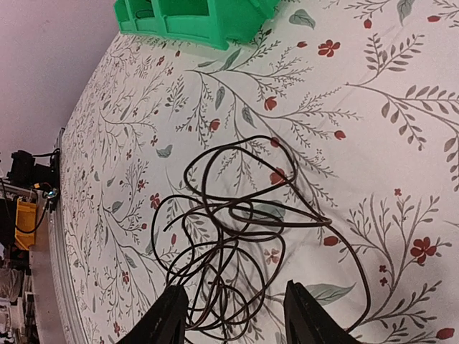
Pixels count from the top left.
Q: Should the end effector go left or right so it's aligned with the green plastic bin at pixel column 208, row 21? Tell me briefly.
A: Going by the photo, left.
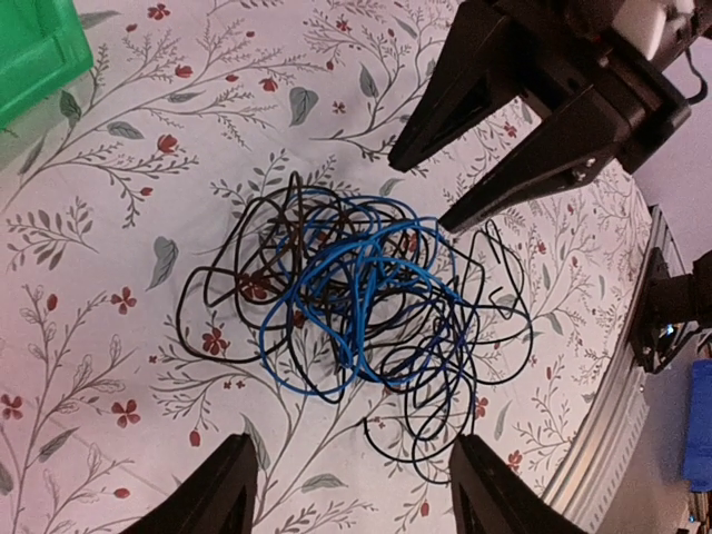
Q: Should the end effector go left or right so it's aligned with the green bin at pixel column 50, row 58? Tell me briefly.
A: Going by the photo, left.
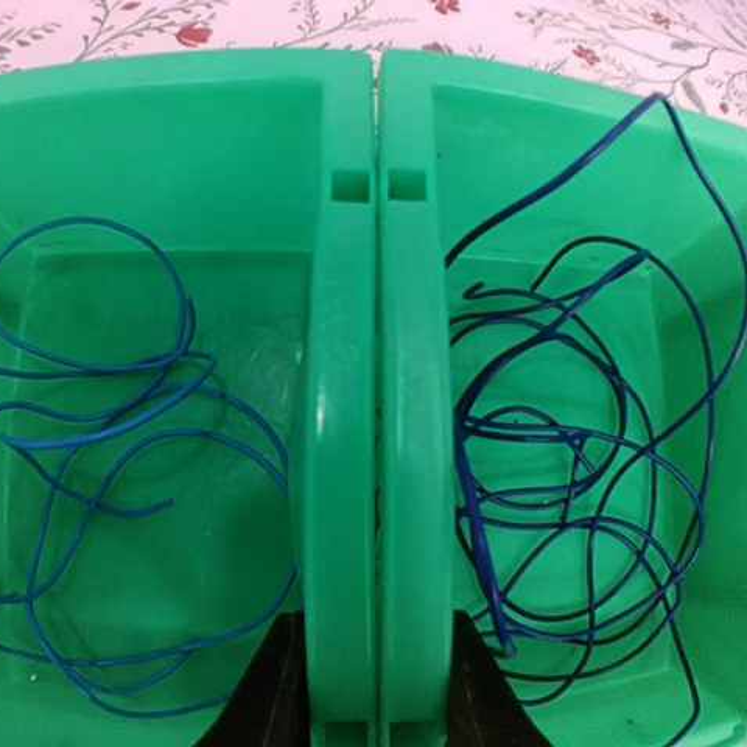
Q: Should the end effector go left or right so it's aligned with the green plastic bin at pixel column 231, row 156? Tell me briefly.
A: Going by the photo, left.
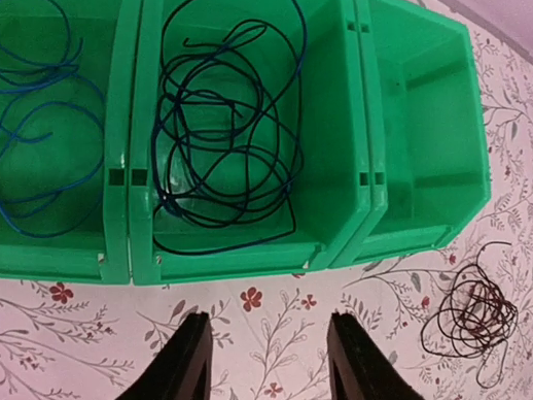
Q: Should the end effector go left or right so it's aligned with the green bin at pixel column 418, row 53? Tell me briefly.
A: Going by the photo, right.
